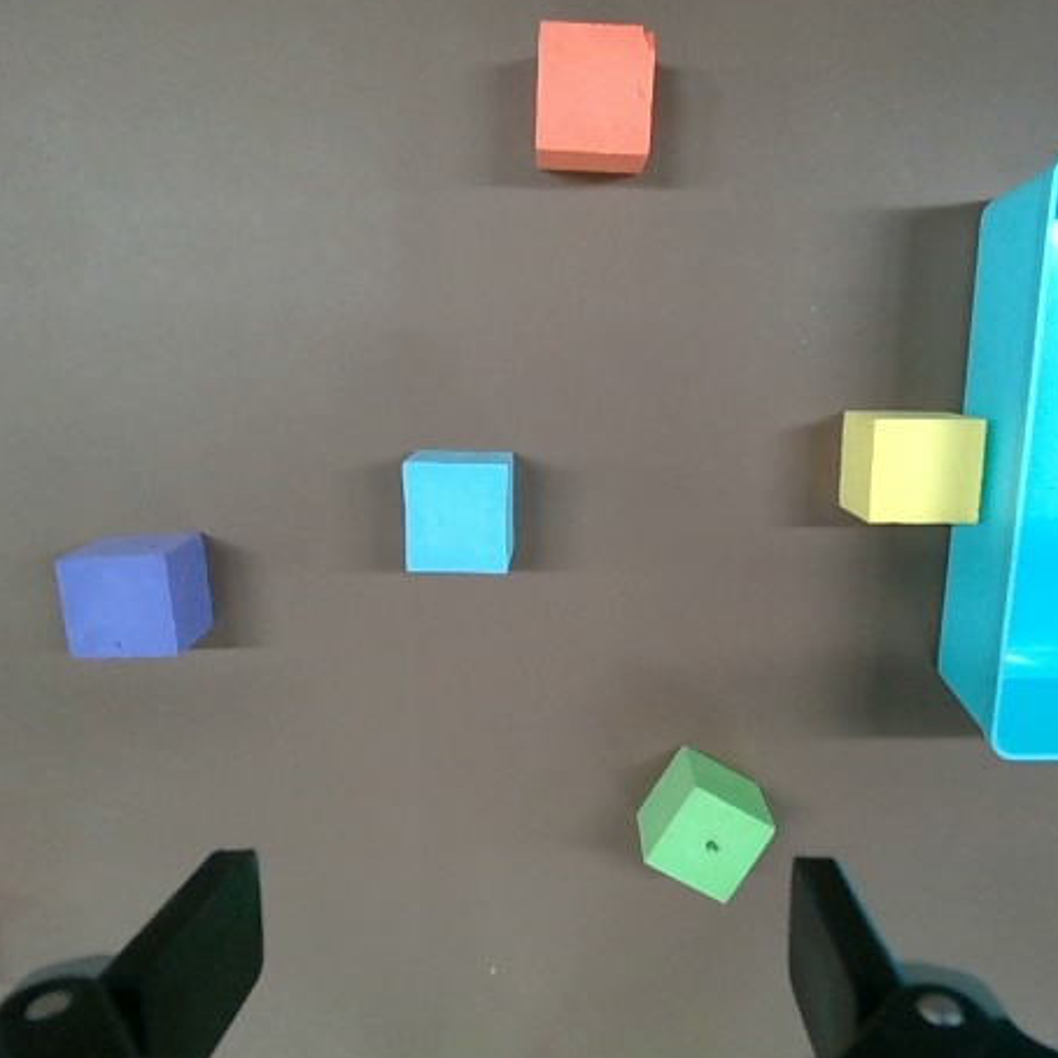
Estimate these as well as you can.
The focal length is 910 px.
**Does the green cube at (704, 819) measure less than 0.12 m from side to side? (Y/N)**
Y

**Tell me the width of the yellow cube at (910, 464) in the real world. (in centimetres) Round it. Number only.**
8

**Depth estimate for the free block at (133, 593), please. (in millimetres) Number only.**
510

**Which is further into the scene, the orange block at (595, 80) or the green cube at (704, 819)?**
green cube

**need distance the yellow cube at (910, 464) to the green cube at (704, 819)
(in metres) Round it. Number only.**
0.24

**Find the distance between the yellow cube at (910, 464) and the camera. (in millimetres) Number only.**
505

